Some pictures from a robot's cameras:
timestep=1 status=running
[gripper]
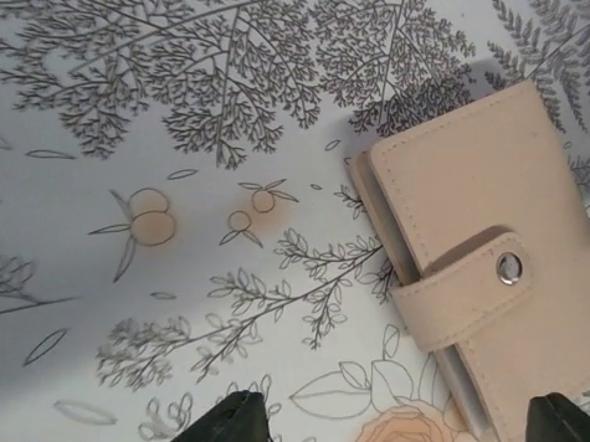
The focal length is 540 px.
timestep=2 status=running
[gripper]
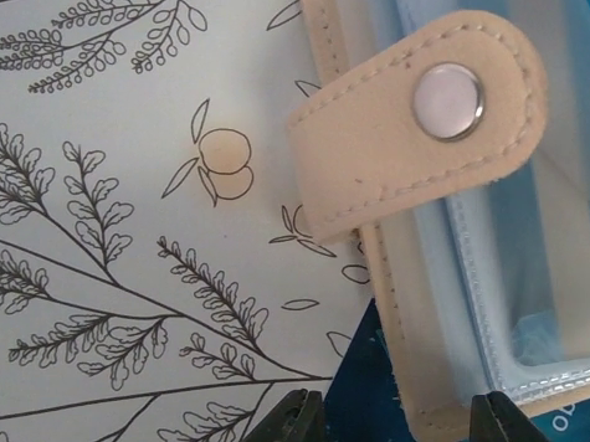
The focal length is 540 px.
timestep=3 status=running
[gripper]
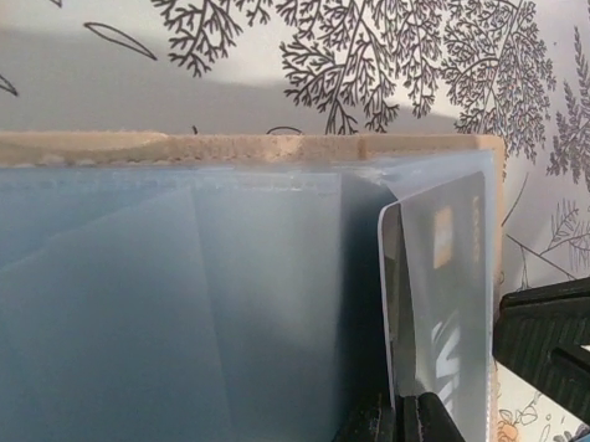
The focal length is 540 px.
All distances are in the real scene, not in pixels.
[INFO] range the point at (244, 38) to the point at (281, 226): 1.4 inches.
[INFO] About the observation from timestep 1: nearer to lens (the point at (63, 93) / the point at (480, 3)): The point at (63, 93).
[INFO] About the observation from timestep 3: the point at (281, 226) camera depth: 3.1 inches.
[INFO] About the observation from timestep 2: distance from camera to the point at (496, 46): 2.5 inches.
